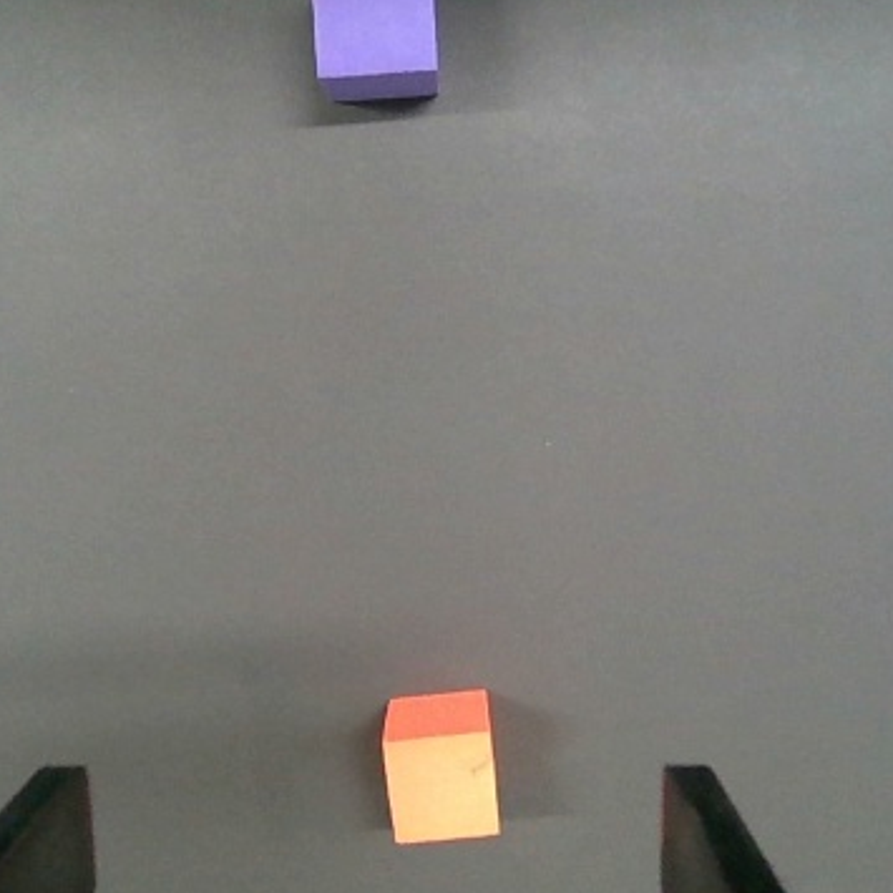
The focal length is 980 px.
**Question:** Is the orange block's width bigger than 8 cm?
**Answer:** No

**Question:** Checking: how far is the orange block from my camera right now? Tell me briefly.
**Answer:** The depth is 54.7 cm.

